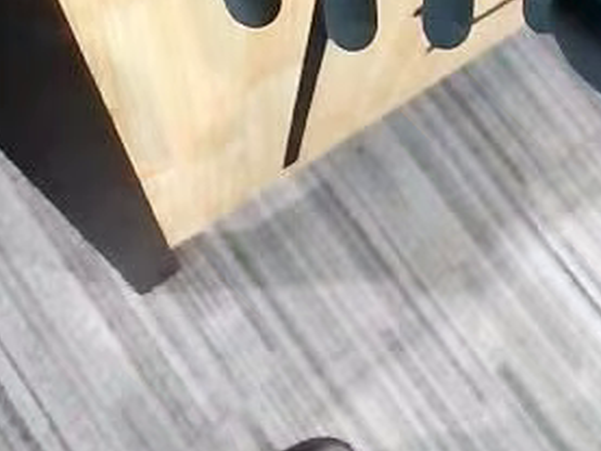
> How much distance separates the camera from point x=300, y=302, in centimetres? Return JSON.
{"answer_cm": 57.9}
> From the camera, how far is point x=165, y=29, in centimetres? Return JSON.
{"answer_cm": 23.6}
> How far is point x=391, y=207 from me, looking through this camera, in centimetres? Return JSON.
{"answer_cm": 60.3}
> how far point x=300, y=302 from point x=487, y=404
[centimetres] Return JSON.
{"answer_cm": 18.7}
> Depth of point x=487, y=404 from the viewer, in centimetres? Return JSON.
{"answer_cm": 56.1}
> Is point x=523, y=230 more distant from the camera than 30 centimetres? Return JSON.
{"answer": true}
